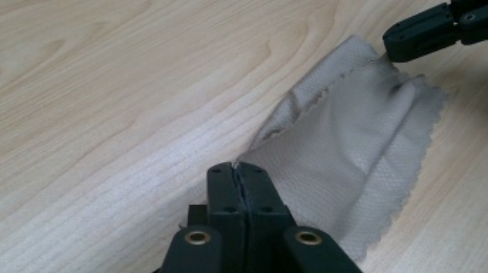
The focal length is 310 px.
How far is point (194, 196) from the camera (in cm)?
18.8
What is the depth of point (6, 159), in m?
0.186
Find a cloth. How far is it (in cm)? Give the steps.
Location: (342, 140)
Opposite edges: (286, 95), (411, 187)
Apparent span = √((411 − 286)² + (187 − 95)²) = 155 px
True span ≈ 10.6 cm
Depth = focal length × true span ÷ apparent span = 310 × 10.6 ÷ 155 = 21.2 cm
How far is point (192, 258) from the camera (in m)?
0.067
